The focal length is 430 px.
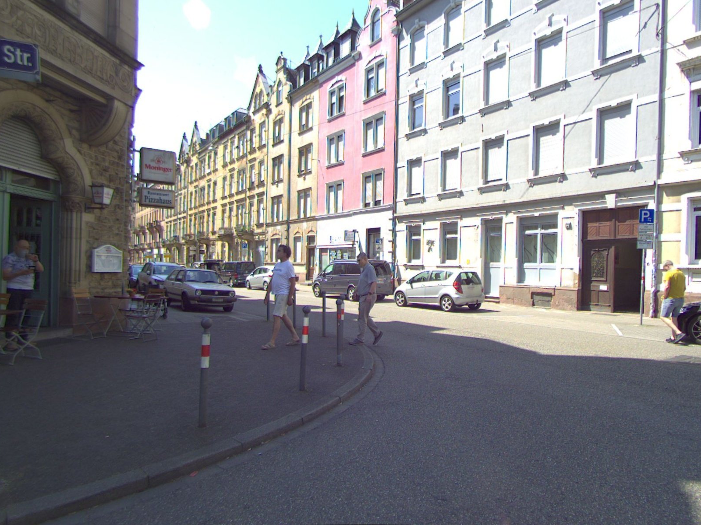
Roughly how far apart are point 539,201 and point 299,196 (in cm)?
2114

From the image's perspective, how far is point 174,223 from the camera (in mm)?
66199

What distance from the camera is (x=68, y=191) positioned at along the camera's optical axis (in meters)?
8.48

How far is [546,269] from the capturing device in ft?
57.8

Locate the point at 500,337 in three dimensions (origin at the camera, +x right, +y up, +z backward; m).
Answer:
(3.23, -1.54, -9.16)

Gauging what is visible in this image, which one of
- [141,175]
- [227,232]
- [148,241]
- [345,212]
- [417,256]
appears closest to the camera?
[141,175]

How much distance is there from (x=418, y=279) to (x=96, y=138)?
38.6ft

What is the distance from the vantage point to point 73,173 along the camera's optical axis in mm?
8540

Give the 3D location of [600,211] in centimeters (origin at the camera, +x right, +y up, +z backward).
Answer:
(940, 182, -1588)

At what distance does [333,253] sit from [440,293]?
50.8ft

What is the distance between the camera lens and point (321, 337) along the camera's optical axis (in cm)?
881

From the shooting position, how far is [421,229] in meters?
23.4

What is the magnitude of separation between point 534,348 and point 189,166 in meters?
60.9

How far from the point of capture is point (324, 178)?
3162cm

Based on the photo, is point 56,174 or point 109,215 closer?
point 56,174

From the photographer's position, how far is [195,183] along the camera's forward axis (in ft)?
191

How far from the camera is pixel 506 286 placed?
18851 millimetres

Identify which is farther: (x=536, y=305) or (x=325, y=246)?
(x=325, y=246)

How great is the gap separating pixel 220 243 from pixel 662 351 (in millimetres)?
47227

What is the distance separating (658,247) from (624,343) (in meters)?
7.50

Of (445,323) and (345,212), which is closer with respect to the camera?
(445,323)

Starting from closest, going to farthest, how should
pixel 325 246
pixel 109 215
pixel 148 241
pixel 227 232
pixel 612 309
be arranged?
pixel 109 215 → pixel 612 309 → pixel 325 246 → pixel 227 232 → pixel 148 241

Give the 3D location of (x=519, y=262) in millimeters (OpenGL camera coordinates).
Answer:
(7418, -13, -18664)
